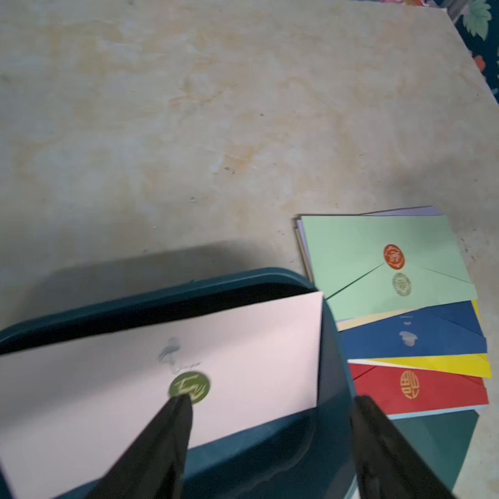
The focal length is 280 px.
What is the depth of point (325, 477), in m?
0.20
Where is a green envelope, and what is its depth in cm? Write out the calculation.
Position in the image: (386, 264)
Opposite edges: (383, 216), (396, 310)
Apparent size = sqrt((396 - 383)**2 + (310 - 216)**2) = 95 px
True size ~ 11.0 cm
Distance = focal length * true size / apparent size = 280 * 11.0 / 95 = 32.4 cm
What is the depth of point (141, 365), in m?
0.18
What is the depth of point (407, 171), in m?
0.40
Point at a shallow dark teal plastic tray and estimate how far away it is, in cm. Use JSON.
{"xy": [289, 458], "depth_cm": 23.4}
